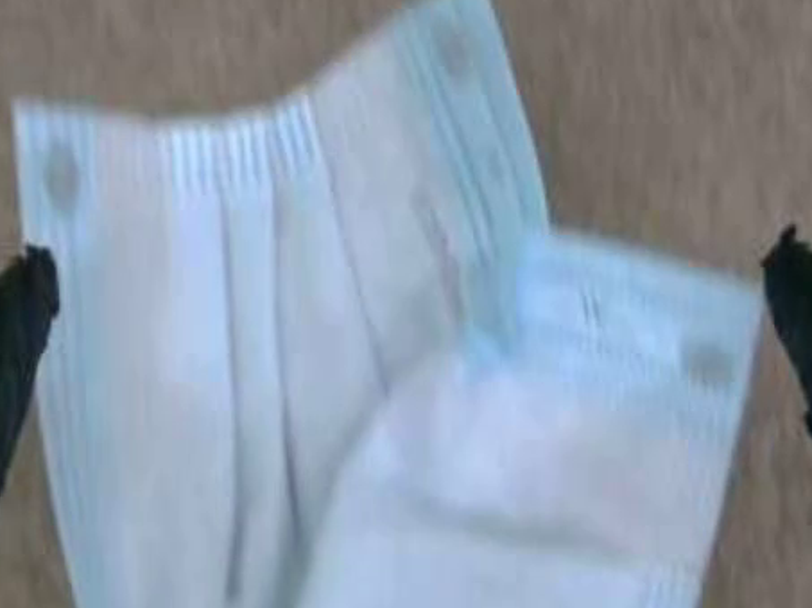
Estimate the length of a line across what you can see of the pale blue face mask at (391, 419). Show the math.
Physical size ≈ 12.6 cm
Edge pixels: (46, 450), (743, 388)
Apparent size = √((743 − 46)² + (450 − 388)²) = 700 px
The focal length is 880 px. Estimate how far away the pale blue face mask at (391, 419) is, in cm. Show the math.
Depth = focal length × physical size ÷ apparent size = 880 × 12.6 ÷ 700 = 15.8 cm
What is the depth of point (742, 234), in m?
0.158
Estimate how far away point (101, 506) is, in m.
0.161
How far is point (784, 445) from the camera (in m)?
0.156
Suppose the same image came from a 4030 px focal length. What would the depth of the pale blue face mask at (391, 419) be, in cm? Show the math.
Depth = focal length × physical size ÷ apparent size = 4030 × 12.6 ÷ 700 = 72.5 cm
